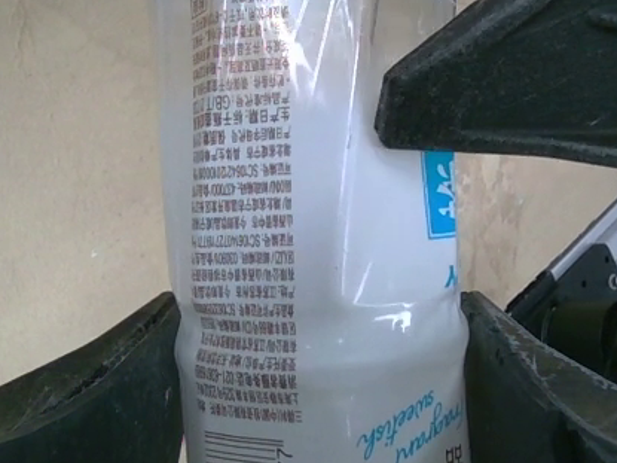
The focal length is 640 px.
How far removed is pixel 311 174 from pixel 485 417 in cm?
5.4

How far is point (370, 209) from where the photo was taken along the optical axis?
0.104m

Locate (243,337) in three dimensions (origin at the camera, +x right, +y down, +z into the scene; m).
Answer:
(-0.011, 0.017, 0.108)

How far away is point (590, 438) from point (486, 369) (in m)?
0.046

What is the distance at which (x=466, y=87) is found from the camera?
9.5 centimetres

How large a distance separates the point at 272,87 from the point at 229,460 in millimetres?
63

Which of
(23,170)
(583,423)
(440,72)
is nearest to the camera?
(583,423)

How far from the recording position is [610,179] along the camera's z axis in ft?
1.911

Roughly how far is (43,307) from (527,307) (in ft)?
1.142

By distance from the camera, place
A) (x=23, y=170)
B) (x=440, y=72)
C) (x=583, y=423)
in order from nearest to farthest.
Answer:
(x=583, y=423) → (x=440, y=72) → (x=23, y=170)

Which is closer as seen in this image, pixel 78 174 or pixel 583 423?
pixel 583 423

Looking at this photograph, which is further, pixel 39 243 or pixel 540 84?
pixel 39 243

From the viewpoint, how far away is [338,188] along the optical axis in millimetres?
102

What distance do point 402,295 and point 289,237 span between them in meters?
0.022

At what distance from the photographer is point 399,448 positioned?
10.9 centimetres

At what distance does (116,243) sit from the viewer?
35.6 centimetres

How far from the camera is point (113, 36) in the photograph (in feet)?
1.194

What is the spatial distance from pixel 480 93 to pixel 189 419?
0.076 metres

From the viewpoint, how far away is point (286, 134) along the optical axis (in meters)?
0.102

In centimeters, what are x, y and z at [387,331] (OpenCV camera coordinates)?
(1.3, 1.6, 10.6)

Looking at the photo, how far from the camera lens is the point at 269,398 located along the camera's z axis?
0.107m

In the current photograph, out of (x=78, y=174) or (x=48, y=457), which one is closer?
(x=48, y=457)

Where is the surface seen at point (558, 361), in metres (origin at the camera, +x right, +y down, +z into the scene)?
(0.039, 0.020, 0.097)
